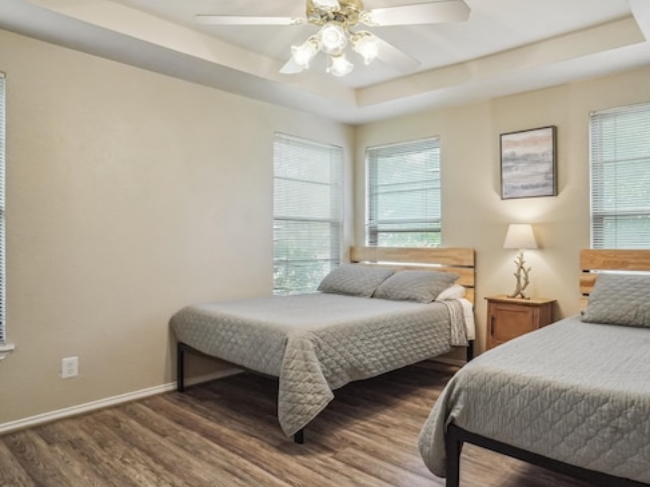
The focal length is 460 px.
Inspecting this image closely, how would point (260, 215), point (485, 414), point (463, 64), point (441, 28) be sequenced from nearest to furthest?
point (485, 414)
point (441, 28)
point (463, 64)
point (260, 215)

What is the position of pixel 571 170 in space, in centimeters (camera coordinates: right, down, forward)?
(194, -58, 346)

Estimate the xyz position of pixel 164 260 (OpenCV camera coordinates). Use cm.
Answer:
(-120, 13, 360)

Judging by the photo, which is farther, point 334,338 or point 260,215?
point 260,215

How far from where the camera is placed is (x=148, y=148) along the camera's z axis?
3508 mm

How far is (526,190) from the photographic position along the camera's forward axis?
3.70 metres

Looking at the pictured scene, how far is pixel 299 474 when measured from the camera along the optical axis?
89.4 inches

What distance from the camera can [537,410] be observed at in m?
1.65

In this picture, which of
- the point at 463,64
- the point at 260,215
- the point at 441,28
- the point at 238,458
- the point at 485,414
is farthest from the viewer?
the point at 260,215

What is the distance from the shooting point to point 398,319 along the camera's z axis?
10.5 feet

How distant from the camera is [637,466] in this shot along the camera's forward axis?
1.44 m

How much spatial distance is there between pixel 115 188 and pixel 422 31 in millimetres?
2362

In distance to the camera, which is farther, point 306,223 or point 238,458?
point 306,223

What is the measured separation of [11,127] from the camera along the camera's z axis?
2915mm

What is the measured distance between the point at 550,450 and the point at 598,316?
144 cm

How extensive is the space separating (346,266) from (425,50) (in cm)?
207

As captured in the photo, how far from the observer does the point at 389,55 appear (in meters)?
2.72

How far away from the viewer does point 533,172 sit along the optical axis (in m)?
3.66

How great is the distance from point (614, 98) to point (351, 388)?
295cm

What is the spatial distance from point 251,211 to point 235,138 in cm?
64

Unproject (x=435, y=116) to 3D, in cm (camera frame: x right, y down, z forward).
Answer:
(107, -122, 434)

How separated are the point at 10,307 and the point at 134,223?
895mm
